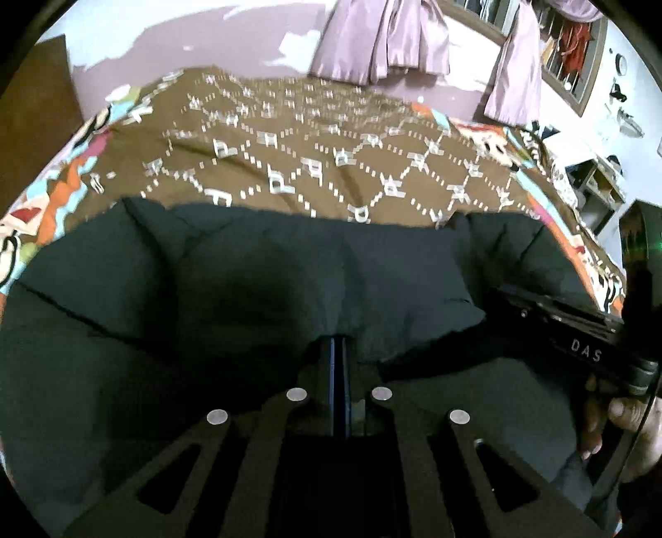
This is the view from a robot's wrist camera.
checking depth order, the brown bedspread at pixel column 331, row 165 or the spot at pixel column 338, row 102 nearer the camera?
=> brown bedspread at pixel column 331, row 165
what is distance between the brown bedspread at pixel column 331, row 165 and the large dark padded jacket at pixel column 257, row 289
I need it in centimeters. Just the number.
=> 22.5
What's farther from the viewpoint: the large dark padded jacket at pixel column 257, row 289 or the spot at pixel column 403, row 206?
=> spot at pixel column 403, row 206
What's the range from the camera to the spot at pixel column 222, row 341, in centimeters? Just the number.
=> 10.6
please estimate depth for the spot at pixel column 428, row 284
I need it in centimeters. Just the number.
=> 15.1
